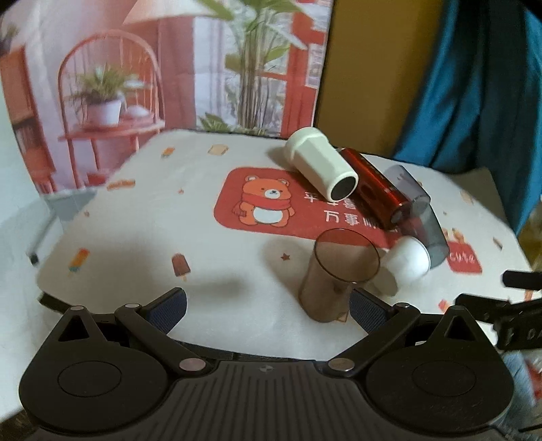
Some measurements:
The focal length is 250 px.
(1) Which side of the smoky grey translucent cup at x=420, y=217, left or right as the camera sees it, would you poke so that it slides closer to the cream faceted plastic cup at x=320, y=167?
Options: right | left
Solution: right
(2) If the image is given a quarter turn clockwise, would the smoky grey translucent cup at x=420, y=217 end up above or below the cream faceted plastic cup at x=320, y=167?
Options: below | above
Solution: below
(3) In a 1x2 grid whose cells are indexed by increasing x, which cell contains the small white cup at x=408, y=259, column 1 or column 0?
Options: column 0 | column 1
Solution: column 1
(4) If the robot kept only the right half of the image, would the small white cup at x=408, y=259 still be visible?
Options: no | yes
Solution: yes
